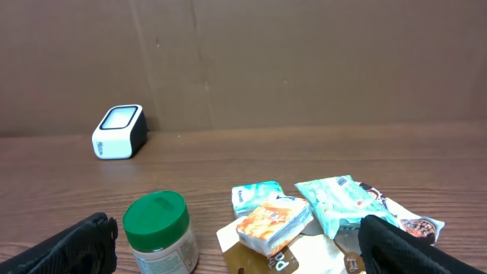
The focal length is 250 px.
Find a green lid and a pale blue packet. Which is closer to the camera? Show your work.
Green lid: at (156, 217), depth ≈ 25.0 cm
Pale blue packet: at (249, 194), depth ≈ 35.5 cm
Comparison: 25.0 < 35.5
Answer: green lid
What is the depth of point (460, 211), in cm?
32.6
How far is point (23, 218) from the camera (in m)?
0.40
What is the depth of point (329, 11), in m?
0.51
